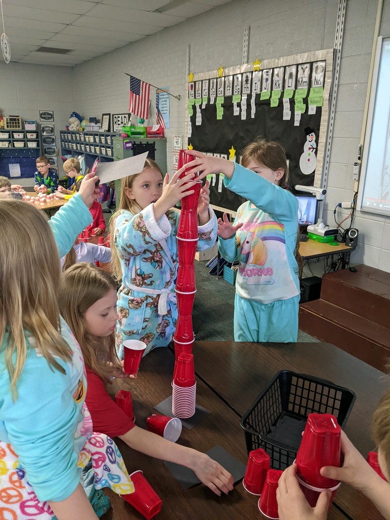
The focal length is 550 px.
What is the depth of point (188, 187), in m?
1.724
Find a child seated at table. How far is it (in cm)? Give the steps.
Pixel: (107, 365)
Endpoints: (62, 275), (220, 495)
Size in pixels = √((220 - 62)² + (495 - 275)²) = 271 px
Real size ≈ 87.6 cm
Distance = focal length · real size / size in pixels = 550 · 87.6 / 271 = 177.8 cm
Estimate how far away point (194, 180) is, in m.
1.731
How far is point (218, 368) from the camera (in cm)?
208.1
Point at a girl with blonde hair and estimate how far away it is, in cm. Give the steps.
Pixel: (152, 252)
Endpoints: (145, 352), (158, 166)
Size in pixels = √((158 - 145)² + (352 - 166)²) = 186 px
Real size ≈ 76.3 cm
Distance = focal length · real size / size in pixels = 550 · 76.3 / 186 = 225.6 cm
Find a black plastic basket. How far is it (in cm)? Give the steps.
Pixel: (291, 414)
Endpoints: (246, 443), (336, 385)
Size in pixels = √((336 - 246)² + (443 - 385)²) = 107 px
Real size ≈ 35.3 cm
Distance = focal length · real size / size in pixels = 550 · 35.3 / 107 = 181.4 cm
